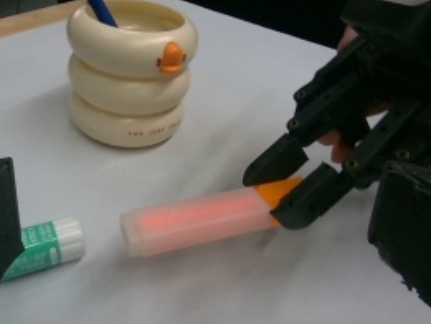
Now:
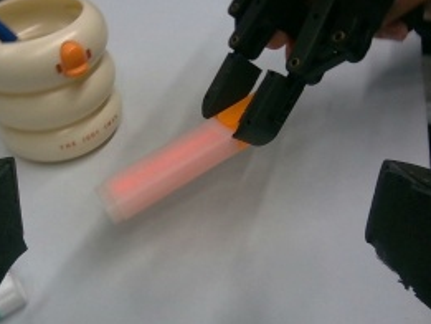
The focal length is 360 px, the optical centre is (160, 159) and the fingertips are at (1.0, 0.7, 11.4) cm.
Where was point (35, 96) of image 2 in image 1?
[117, 80]
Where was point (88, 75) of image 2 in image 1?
[174, 76]
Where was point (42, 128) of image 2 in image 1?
[111, 110]
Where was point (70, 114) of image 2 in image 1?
[141, 106]
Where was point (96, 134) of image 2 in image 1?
[161, 131]
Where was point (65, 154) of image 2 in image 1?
[127, 141]
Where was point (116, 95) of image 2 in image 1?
[181, 107]
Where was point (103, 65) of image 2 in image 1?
[183, 74]
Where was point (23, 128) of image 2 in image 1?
[95, 105]
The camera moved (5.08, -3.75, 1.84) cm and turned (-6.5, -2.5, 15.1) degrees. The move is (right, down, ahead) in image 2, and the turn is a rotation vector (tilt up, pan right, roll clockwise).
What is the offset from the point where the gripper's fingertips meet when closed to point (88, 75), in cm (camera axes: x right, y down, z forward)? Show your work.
Same point in image 1: (174, 76)
Lens distortion: small
Corrected for the turn = (174, 76) rotated by (6.5, 2.5, -15.1) degrees = (162, 29)
Parallax in x = 162 - 88 = 74 px
Pixels from centre = 162 - 160 = 2 px
Depth = (focal length * move right - pixels from centre * move ahead) / parallax = (360 * 5.08 - 2 * 1.84) / 74 = (1828.8 - 3.68) / 74 = 1825.12 / 74 = 24.7 cm
Right of the camera = (x - centre x) * depth / focal length = (88 - 160) * 24.7 / 360 = -4.9 cm
Down from the camera = (y - centre y) * depth / focal length = (75 - 159) * 24.7 / 360 = -5.8 cm
Offset = (right, down, depth) - fingertips = (-4.9, -5.8, 24.7) - (1.0, 0.7, 11.4) = (-5.9, -6.5, 13.3) cm
Is that point where the fingertips would close? no
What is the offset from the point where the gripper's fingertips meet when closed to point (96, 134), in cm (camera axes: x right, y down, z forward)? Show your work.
Same point in image 1: (161, 131)
Lens distortion: small
Corrected for the turn = (161, 131) rotated by (6.5, 2.5, -15.1) degrees = (164, 88)
Parallax in x = 164 - 96 = 68 px
Pixels from centre = 164 - 160 = 4 px
Depth = (focal length * move right - pixels from centre * move ahead) / parallax = (360 * 5.08 - 4 * 1.84) / 68 = (1828.8 - 7.36) / 68 = 1821.44 / 68 = 26.8 cm
Right of the camera = (x - centre x) * depth / focal length = (96 - 160) * 26.8 / 360 = -4.8 cm
Down from the camera = (y - centre y) * depth / focal length = (134 - 159) * 26.8 / 360 = -1.9 cm
Offset = (right, down, depth) - fingertips = (-4.8, -1.9, 26.8) - (1.0, 0.7, 11.4) = (-5.8, -2.6, 15.4) cm
Is that point where the fingertips would close? no
